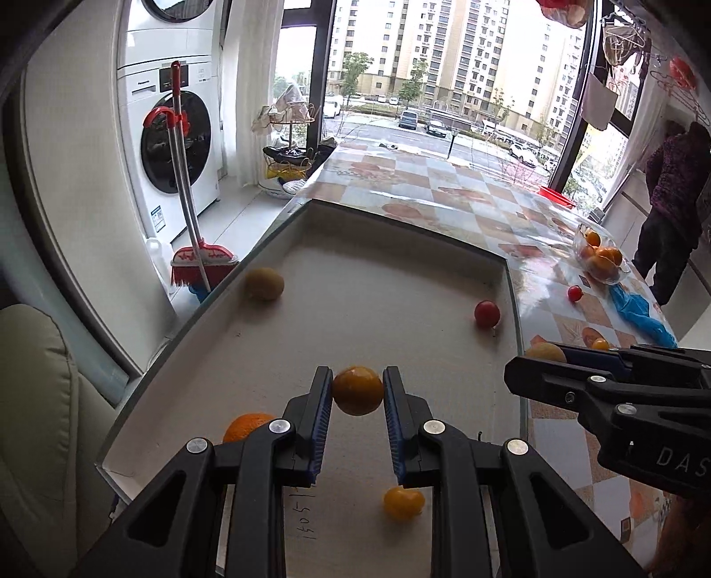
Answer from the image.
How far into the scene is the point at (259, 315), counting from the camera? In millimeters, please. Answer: ~196 mm
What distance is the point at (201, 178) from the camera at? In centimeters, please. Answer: ~117.2 cm
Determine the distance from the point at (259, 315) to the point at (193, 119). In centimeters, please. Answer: ~130.9 cm
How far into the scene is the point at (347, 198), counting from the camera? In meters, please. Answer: ~0.355 m
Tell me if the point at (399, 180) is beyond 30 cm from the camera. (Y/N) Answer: Y
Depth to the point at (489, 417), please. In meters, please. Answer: ~0.162 m
